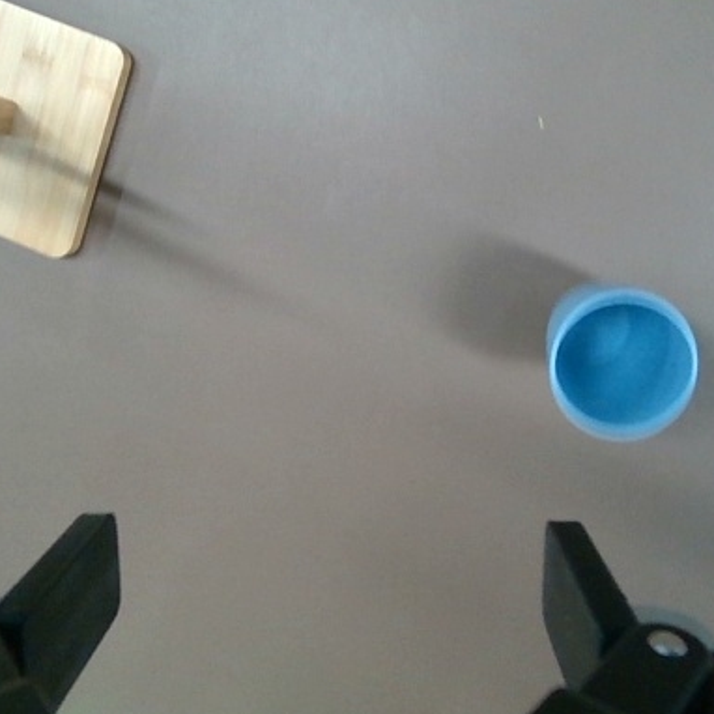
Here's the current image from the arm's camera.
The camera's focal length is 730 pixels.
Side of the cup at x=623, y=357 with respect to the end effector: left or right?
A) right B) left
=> A) right
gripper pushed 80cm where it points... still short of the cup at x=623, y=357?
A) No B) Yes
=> A) No
